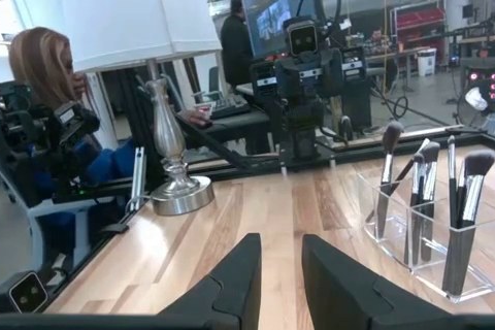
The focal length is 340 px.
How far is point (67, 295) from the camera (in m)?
0.44
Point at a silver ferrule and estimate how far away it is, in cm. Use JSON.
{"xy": [476, 179], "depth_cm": 31.5}
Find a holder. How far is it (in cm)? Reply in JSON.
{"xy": [462, 272], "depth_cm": 30.9}
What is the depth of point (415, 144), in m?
0.72
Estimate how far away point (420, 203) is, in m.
0.37
